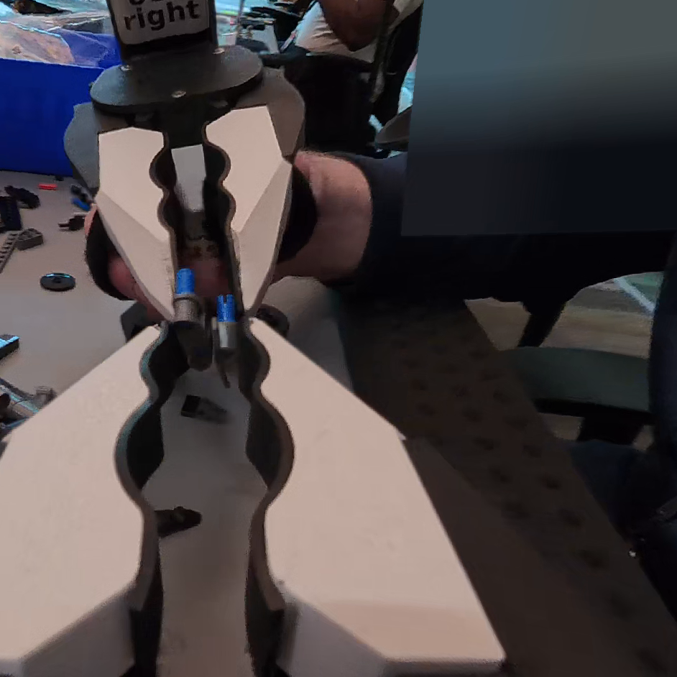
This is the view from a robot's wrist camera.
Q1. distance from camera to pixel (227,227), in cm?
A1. 17.3 cm

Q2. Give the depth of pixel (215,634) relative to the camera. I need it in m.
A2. 0.202 m

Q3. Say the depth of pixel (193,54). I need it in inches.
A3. 10.1 in

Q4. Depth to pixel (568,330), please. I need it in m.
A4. 2.195 m

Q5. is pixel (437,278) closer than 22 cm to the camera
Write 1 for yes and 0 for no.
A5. 0

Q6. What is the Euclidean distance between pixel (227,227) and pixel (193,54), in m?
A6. 0.126 m

